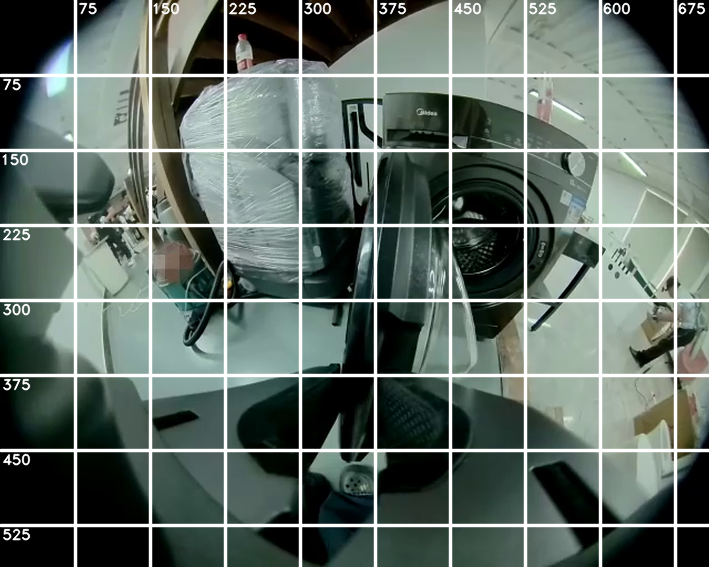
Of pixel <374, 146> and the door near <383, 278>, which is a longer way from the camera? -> pixel <374, 146>
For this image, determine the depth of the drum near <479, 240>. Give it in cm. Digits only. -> 78.5
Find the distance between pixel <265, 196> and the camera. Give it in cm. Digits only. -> 52.2
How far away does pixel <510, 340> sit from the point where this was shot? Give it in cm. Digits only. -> 69.1
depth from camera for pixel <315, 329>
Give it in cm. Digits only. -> 82.0
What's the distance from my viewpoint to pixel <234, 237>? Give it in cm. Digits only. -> 68.2
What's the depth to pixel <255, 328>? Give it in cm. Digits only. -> 82.6
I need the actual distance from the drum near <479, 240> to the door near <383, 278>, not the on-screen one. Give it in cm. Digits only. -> 97.9
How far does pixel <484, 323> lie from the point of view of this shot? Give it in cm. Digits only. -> 62.1
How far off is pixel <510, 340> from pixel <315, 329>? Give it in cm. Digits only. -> 104.4
